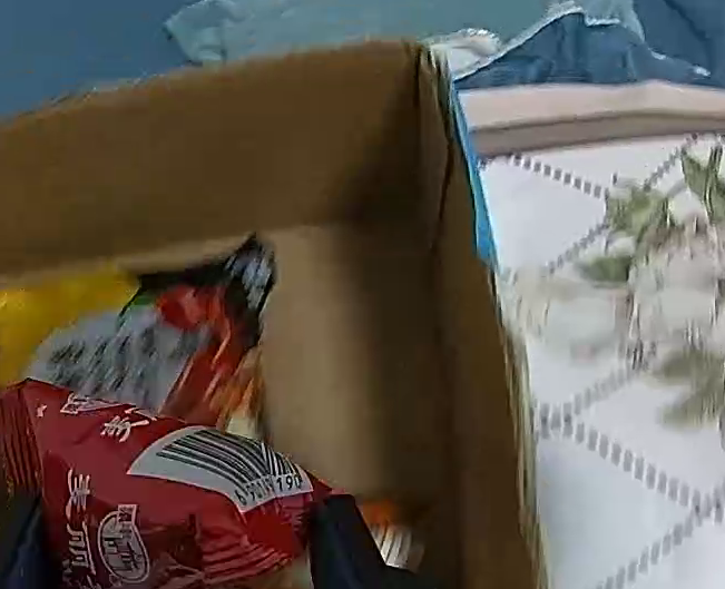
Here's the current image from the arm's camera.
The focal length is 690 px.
- Estimate the camera's range to the spot at x=486, y=120. In centimeters, please. Format: JSON
- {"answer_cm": 30.7}
- Which one is less deep in the scene, the spot at x=55, y=290 or the spot at x=708, y=486? Format: JSON
- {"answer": "spot at x=708, y=486"}
- Report the depth difference of the spot at x=18, y=223 with respect to the spot at x=54, y=416. In centimeters, please. Format: JSON
- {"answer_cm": 10.6}
- In this picture, how far from the camera is the spot at x=474, y=370, in centimeters? Format: JSON
- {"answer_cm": 17.9}
- Give the depth of the spot at x=277, y=533 relative to the camera. In centimeters, please. Format: JSON
- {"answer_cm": 10.8}
